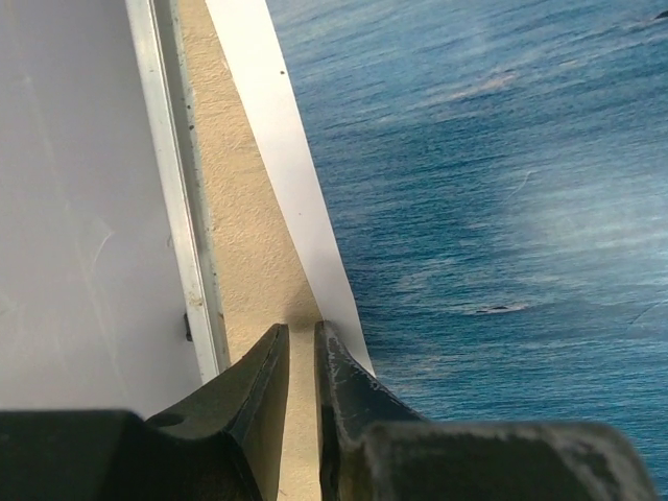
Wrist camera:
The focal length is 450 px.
Operator: The point at (156, 303) and the point at (160, 56): which of them is farther from the lens?
Robot: the point at (156, 303)
Operator: Next, the distance between the point at (160, 56) and the point at (207, 219). Answer in millimetres.
Robot: 53 millimetres
Operator: Of the point at (162, 167) and the point at (504, 154), which one is farther from the camera?
Robot: the point at (162, 167)
Operator: What is the distance between the camera and the point at (438, 39), in millimetres?
Robot: 101 millimetres
Operator: What depth does the camera see the point at (207, 219) at, in millimetres?
Robot: 147 millimetres
Operator: So is the point at (130, 243) further from the camera than 90 millimetres, would you say?
Robot: yes
